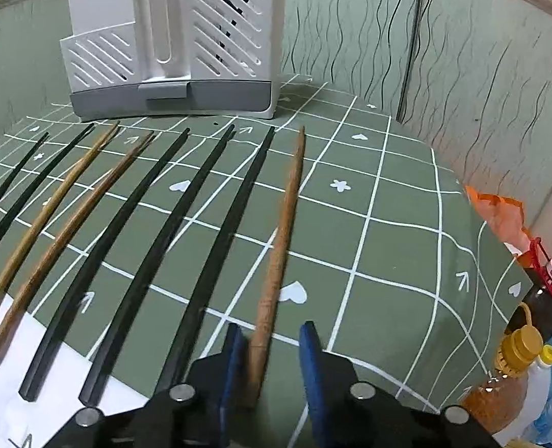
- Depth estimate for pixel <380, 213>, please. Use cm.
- Approximately 19.6cm.
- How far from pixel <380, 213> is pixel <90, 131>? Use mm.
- Approximately 297mm.
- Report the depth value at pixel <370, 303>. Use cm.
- Approximately 14.4cm.
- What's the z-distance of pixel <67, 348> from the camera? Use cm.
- Approximately 11.5cm.
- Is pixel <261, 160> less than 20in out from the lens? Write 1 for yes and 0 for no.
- 1
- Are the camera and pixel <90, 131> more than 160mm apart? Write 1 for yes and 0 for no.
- 1
